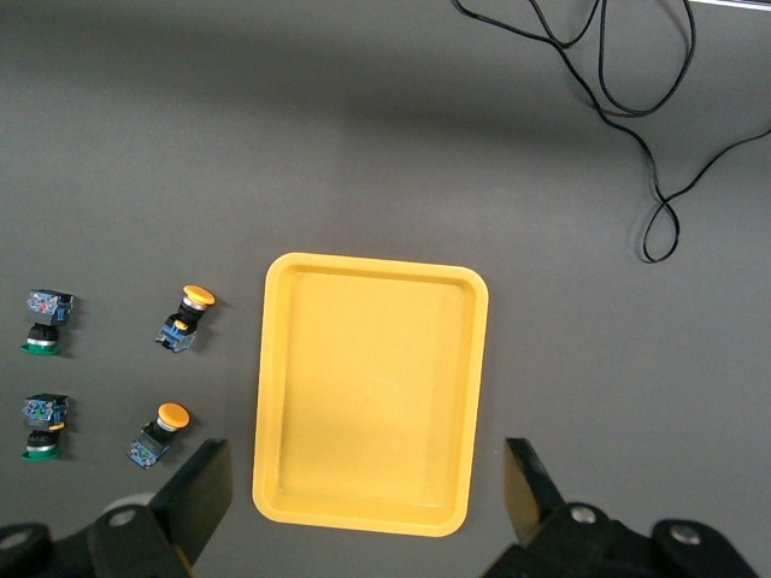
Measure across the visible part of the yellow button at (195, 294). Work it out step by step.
Physical size ≈ 3.9 cm
Edge pixels: (183, 288), (214, 303)
Size in the image = √((214 − 183)² + (303 − 288)²) = 34 px
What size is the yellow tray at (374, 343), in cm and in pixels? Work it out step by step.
Physical size ≈ 33.4 cm
Edge pixels: (355, 529), (379, 260)
Size in the image = √((379 − 355)² + (529 − 260)²) = 270 px
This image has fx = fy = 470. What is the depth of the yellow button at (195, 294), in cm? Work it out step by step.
Depth = focal length × physical size / size in the image = 470 × 3.9 / 34 = 53.9 cm
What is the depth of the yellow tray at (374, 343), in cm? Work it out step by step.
Depth = focal length × physical size / size in the image = 470 × 33.4 / 270 = 58.1 cm
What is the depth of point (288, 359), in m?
0.591
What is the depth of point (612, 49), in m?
0.560
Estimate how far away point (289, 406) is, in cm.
59.4
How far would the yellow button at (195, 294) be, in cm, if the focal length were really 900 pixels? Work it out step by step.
Depth = focal length × physical size / size in the image = 900 × 3.9 / 34 = 103.2 cm
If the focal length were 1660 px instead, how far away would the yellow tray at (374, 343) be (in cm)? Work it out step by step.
Depth = focal length × physical size / size in the image = 1660 × 33.4 / 270 = 205.3 cm
